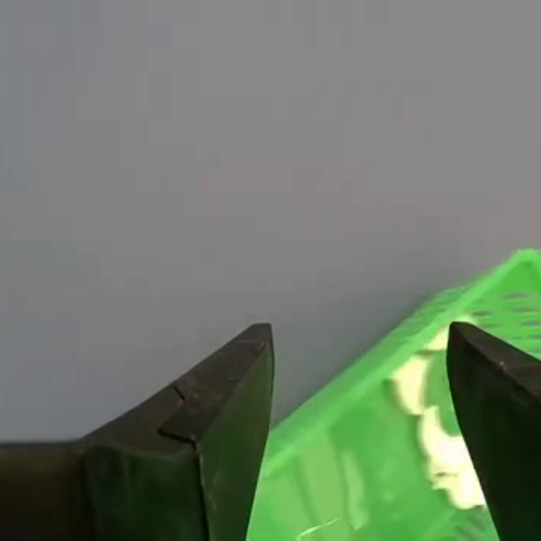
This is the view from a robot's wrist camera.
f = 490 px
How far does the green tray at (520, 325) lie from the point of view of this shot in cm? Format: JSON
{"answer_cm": 20.8}

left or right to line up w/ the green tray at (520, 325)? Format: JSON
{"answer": "right"}

